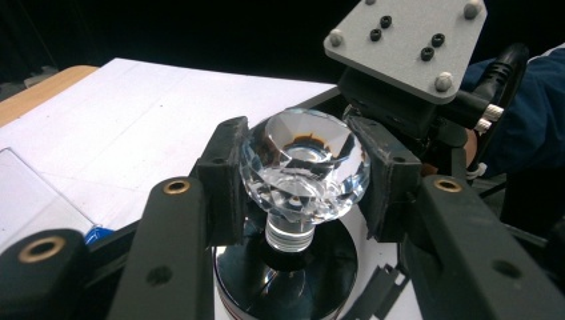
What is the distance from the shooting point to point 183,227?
6.0cm

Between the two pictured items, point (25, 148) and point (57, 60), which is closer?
point (25, 148)

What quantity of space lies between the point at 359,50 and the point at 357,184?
0.217 ft

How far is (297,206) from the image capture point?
74 mm

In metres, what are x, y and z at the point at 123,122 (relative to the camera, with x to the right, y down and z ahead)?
(-0.210, -0.051, 0.379)

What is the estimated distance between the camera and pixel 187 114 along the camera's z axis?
395mm

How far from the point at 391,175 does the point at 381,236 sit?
0.064 ft

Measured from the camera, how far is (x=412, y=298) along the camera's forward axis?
0.709 ft

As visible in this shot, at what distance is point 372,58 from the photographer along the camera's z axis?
0.379 feet

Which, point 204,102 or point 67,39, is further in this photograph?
point 67,39

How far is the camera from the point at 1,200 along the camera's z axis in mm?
263

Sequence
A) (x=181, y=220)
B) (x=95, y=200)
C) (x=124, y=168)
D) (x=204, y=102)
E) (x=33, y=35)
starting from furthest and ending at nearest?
(x=33, y=35), (x=204, y=102), (x=124, y=168), (x=95, y=200), (x=181, y=220)

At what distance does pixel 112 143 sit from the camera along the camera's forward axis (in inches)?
13.60

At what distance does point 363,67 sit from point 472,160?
0.141 metres

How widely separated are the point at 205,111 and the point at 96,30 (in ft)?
3.180

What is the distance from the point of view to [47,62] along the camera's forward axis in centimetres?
186.3

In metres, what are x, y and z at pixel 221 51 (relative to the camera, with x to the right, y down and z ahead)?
(-0.195, -0.347, 0.919)
